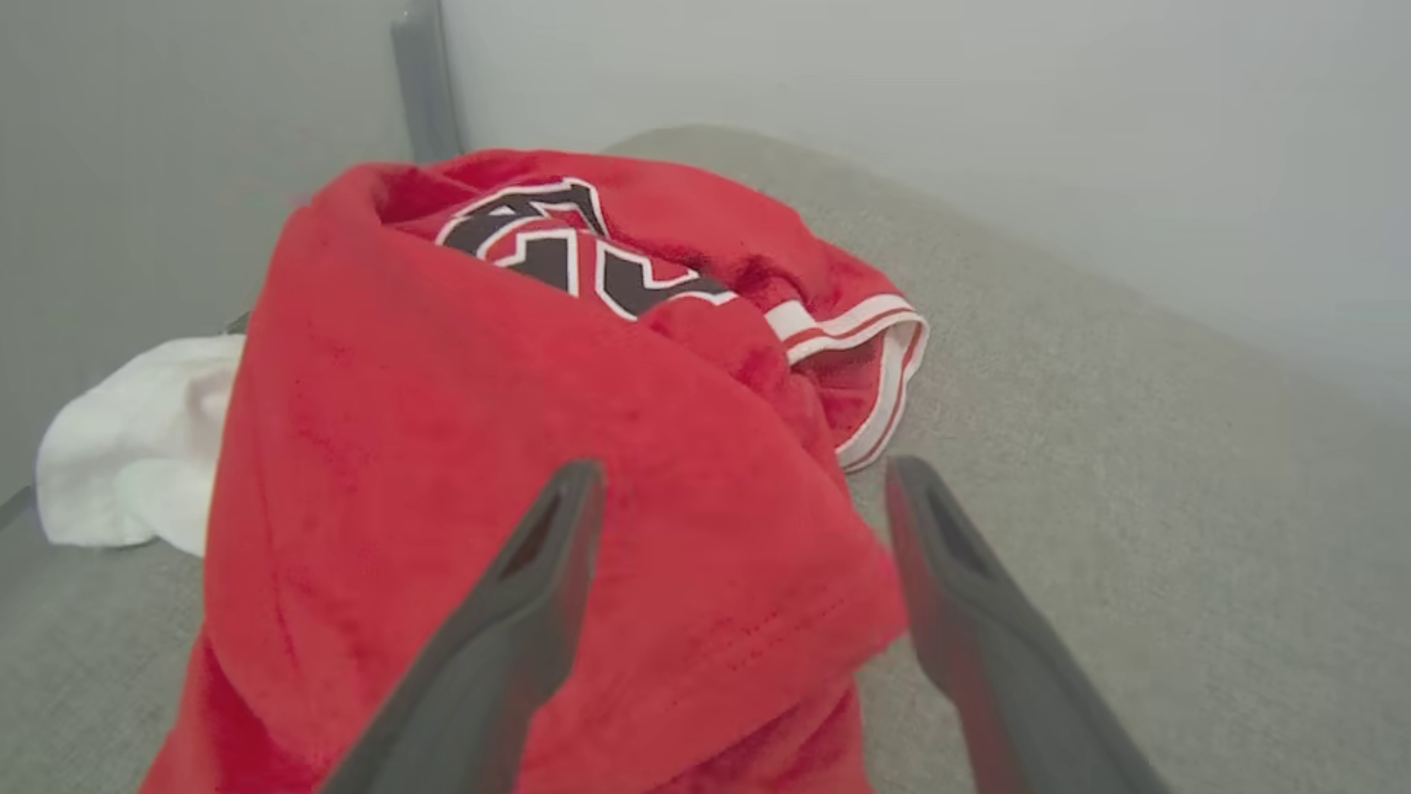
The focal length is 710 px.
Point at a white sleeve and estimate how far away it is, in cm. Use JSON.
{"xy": [128, 452], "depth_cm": 19.1}
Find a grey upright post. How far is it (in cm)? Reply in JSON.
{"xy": [421, 57], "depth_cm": 61.8}
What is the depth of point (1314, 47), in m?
0.369
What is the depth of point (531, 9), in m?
0.581
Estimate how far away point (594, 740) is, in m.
0.149
